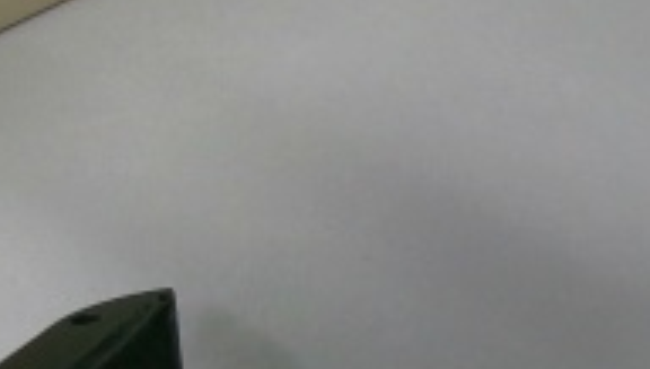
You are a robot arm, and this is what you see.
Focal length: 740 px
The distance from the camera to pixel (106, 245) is 6 in.
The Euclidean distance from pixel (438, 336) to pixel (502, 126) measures 2 in.
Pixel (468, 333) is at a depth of 5 in.
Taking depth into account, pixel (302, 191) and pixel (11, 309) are 2 in apart.
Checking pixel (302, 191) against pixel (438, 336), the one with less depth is pixel (438, 336).
